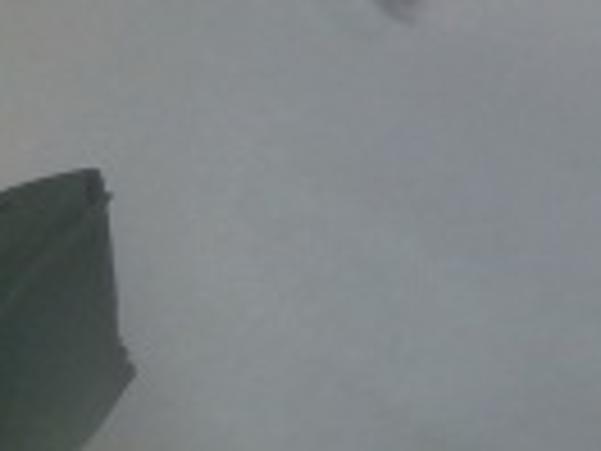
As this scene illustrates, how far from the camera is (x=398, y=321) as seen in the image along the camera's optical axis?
0.478 ft

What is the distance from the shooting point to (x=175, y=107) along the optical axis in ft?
0.584

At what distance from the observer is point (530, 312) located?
14.3 cm

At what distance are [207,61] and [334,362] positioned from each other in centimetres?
6.7

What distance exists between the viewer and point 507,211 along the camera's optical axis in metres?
0.153

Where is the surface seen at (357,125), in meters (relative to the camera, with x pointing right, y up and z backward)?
(0.010, 0.017, -0.169)

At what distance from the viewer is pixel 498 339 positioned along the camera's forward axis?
0.463 feet

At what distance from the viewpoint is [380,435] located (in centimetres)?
13.6

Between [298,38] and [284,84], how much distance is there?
11 millimetres

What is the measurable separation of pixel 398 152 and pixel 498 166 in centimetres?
1.7

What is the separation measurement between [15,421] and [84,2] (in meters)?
0.133

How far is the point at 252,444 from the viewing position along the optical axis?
0.457 ft

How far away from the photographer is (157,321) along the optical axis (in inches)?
6.02

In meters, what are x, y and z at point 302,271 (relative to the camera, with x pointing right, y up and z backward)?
(0.001, -0.007, -0.154)

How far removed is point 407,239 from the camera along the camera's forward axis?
0.504 ft

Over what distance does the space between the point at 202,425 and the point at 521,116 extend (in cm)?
7.2

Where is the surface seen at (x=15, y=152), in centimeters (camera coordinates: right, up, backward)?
(-4.7, 1.3, -17.8)
